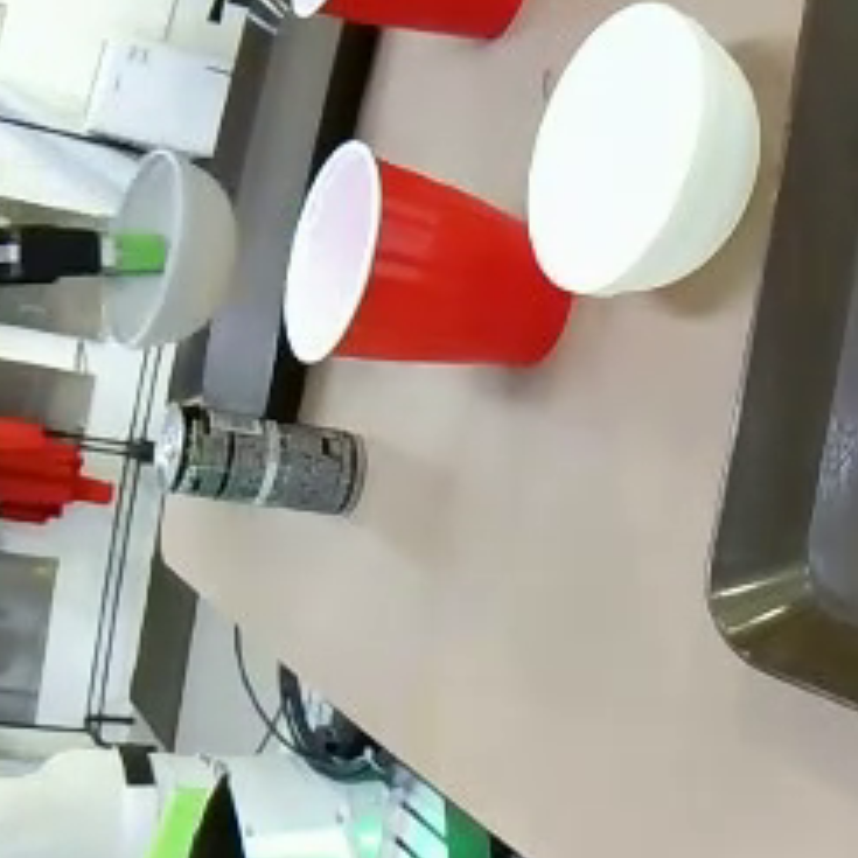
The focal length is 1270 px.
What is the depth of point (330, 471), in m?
0.726
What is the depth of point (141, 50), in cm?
351.8
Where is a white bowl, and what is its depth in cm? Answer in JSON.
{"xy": [646, 152], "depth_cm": 44.1}
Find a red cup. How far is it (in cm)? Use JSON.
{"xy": [411, 274], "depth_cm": 50.8}
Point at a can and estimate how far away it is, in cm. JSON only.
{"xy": [211, 453], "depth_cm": 68.7}
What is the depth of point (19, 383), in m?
3.594
